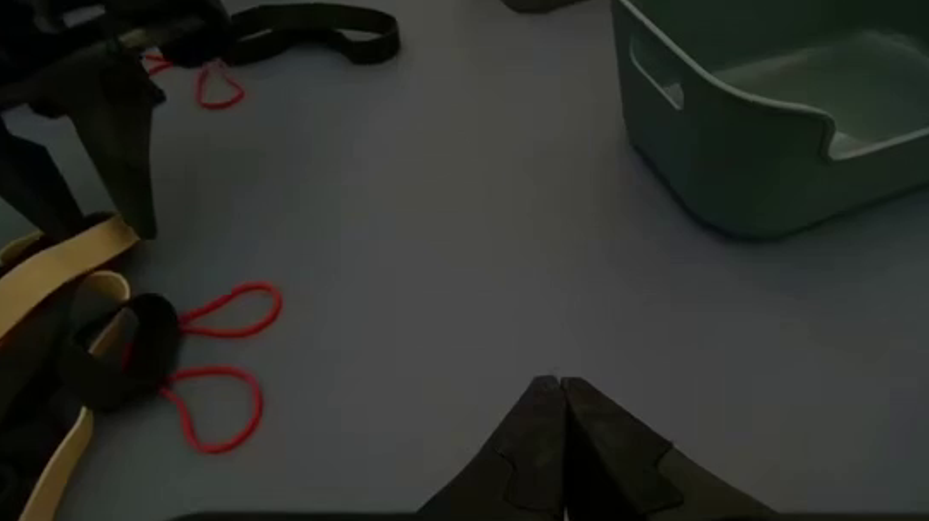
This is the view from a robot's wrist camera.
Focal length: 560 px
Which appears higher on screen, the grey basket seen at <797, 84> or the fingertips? The grey basket seen at <797, 84>
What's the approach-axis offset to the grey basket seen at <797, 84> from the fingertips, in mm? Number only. 239
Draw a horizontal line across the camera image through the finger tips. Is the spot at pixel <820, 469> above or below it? Below
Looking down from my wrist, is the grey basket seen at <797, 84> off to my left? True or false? False
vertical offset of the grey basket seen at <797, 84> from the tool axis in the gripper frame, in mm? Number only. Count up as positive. 62
